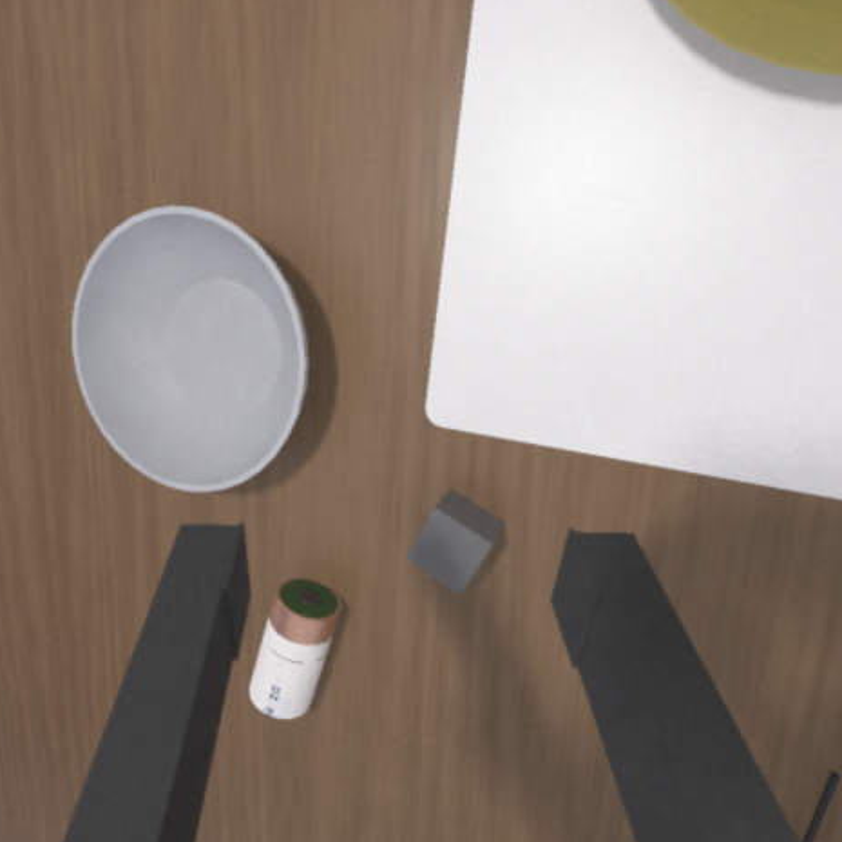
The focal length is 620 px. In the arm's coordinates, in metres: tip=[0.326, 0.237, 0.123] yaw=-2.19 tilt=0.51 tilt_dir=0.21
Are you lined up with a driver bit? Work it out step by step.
Driver bit: pixel (819, 812)
Going straight down, the gripper lands at: (518, 420)
Gap right in the picture ≈ 0.127 m
Gap up in the picture ≈ -0.144 m
Picture right, in the arm's axes = (cos(yaw), sin(yaw)) = (cos(-2.19), sin(-2.19)) = (-0.580, -0.814)
Picture up, in the arm's axes = (-sin(yaw), cos(yaw)) = (0.814, -0.580)
Move = gap right × picture right + gap up × picture up = 0.127 × (-0.580, -0.814) + (-0.144) × (0.814, -0.580) = (-0.191, -0.020) m
Goal = tip + move = (0.326, 0.237) + (-0.191, -0.020) = (0.135, 0.217) m
Distance to move = √((-0.191)² + (-0.020)²) = 0.192 m
Lined up (within 0.02 m)? 0.192 ≥ 0.02, so no
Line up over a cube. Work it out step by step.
Cube: pixel (455, 540)
Going straight down, the gripper lands at: (518, 420)
Gap right in the picture ≈ -0.017 m
Gap up in the picture ≈ -0.047 m
Picture right, in the arm's axes = (cos(yaw), sin(yaw)) = (cos(-2.19), sin(-2.19)) = (-0.580, -0.814)
Picture up, in the arm's axes = (-sin(yaw), cos(yaw)) = (0.814, -0.580)
Move = gap right × picture right + gap up × picture up = -0.017 × (-0.580, -0.814) + (-0.047) × (0.814, -0.580) = (-0.028, 0.041) m
Goal = tip + move = (0.326, 0.237) + (-0.028, 0.041) = (0.298, 0.278) m
Distance to move = √((-0.028)² + 0.041²) = 0.050 m
Lined up before moving (within 0.02 m)? 0.050 ≥ 0.02, so no
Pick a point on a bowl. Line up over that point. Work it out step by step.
Bowl: pixel (189, 348)
Going straight down, the gripper lands at: (518, 420)
Gap right in the picture ≈ -0.166 m
Gap up in the picture ≈ 0.022 m
Picture right, in the arm's axes = (cos(yaw), sin(yaw)) = (cos(-2.19), sin(-2.19)) = (-0.580, -0.814)
Picture up, in the arm's axes = (-sin(yaw), cos(yaw)) = (0.814, -0.580)
Move = gap right × picture right + gap up × picture up = -0.166 × (-0.580, -0.814) + 0.022 × (0.814, -0.580) = (0.114, 0.122) m
Goal = tip + move = (0.326, 0.237) + (0.114, 0.122) = (0.440, 0.359) m
Distance to move = √(0.114² + 0.122²) = 0.167 m
Lined up before moving (within 0.02 m)? 0.167 ≥ 0.02, so no
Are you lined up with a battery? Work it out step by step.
Battery: pixel (294, 647)
Going straight down, the gripper lands at: (518, 420)
Gap right in the picture ≈ -0.091 m
Gap up in the picture ≈ -0.112 m
Picture right, in the arm's axes = (cos(yaw), sin(yaw)) = (cos(-2.19), sin(-2.19)) = (-0.580, -0.814)
Picture up, in the arm's axes = (-sin(yaw), cos(yaw)) = (0.814, -0.580)
Move = gap right × picture right + gap up × picture up = -0.091 × (-0.580, -0.814) + (-0.112) × (0.814, -0.580) = (-0.038, 0.139) m
Goal = tip + move = (0.326, 0.237) + (-0.038, 0.139) = (0.288, 0.376) m
Distance to move = √((-0.038)² + 0.139²) = 0.144 m
Lined up (within 0.02 m)? 0.144 ≥ 0.02, so no
